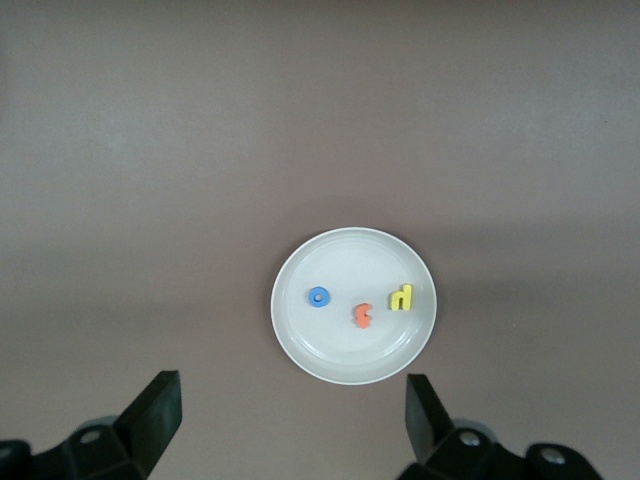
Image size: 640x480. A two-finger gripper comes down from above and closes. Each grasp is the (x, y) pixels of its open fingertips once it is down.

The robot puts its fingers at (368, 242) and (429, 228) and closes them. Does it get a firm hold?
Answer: No

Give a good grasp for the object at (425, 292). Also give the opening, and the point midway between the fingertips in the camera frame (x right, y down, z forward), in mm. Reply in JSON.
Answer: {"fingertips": [[380, 299], [439, 285]], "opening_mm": 74, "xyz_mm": [108, 63, 476]}

